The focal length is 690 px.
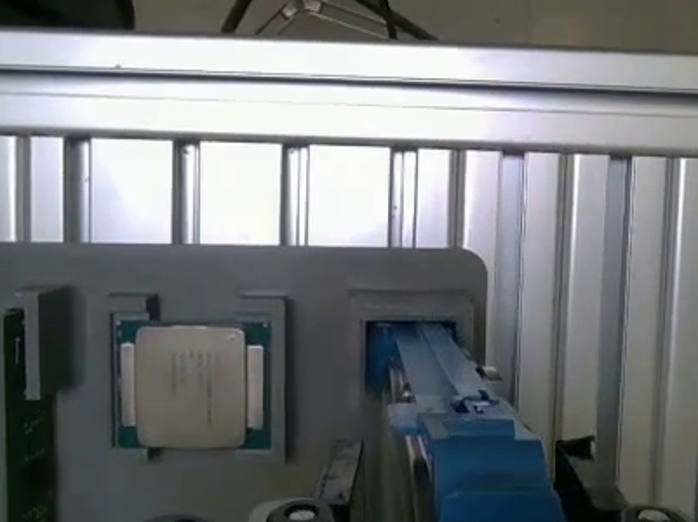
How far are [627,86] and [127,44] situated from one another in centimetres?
18.5

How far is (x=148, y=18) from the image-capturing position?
1063mm

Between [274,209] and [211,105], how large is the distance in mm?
44

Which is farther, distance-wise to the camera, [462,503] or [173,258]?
[173,258]

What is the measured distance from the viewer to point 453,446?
12.2 cm

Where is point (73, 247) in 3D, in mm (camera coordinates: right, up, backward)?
(-97, 5, -251)

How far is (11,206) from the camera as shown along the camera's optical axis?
25.8 cm

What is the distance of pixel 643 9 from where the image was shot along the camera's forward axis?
1046 mm

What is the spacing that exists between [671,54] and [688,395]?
131 mm

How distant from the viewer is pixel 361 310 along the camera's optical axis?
0.241 meters

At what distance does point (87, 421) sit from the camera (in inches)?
9.90

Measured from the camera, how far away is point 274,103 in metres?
0.253

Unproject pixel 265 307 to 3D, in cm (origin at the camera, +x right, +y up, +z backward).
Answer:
(-2.9, -1.6, -24.4)

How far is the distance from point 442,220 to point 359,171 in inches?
1.41

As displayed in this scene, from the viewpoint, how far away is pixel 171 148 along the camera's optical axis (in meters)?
0.256

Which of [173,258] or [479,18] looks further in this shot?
[479,18]

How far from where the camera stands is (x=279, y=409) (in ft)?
0.793

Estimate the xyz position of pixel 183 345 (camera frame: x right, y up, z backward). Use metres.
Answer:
(-0.056, -0.029, -0.240)

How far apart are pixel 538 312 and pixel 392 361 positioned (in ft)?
0.226

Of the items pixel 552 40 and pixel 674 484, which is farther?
pixel 552 40

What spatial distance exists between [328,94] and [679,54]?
135mm

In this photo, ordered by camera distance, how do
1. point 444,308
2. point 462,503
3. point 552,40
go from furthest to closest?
1. point 552,40
2. point 444,308
3. point 462,503

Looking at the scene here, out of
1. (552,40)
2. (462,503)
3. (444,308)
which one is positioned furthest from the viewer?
(552,40)
